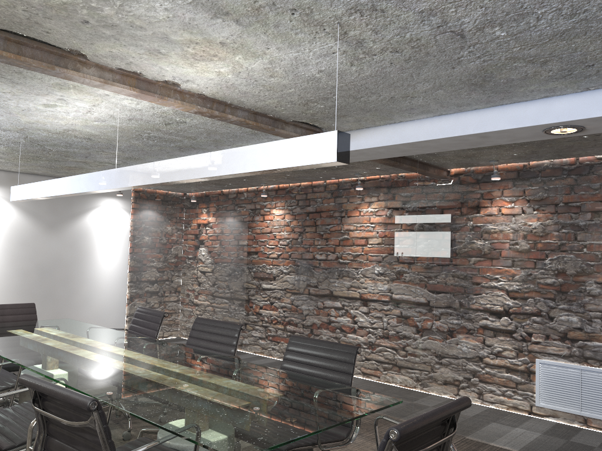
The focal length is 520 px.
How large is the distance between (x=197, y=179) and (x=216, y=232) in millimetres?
3511

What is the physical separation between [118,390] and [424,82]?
197 cm

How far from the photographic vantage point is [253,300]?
542 cm

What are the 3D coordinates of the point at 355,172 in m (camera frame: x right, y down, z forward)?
(0.48, -0.47, 4.64)

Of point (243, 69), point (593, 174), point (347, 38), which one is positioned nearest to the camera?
point (347, 38)

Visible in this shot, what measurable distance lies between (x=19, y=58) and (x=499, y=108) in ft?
7.78

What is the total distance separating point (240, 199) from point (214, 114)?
277 cm

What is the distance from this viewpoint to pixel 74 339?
131 inches

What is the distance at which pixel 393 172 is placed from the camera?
438 centimetres

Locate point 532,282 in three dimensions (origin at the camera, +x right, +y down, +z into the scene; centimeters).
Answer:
(158, 39, 357)

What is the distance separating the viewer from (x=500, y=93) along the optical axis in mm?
2661

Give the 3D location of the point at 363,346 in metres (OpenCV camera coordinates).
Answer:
(0.53, 1.04, 4.47)

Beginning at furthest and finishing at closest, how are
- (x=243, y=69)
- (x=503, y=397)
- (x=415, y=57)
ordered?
(x=503, y=397) → (x=243, y=69) → (x=415, y=57)

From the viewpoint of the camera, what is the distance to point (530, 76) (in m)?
2.41

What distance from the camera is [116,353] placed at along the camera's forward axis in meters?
2.90

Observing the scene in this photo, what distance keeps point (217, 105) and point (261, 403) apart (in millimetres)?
1694

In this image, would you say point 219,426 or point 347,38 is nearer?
point 219,426

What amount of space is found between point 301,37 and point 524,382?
281 centimetres

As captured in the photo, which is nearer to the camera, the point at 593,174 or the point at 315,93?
the point at 315,93

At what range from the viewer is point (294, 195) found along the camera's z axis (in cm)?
512

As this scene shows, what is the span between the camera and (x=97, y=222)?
6843 millimetres

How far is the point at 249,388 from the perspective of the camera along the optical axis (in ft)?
7.40

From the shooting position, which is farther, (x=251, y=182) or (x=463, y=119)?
(x=251, y=182)
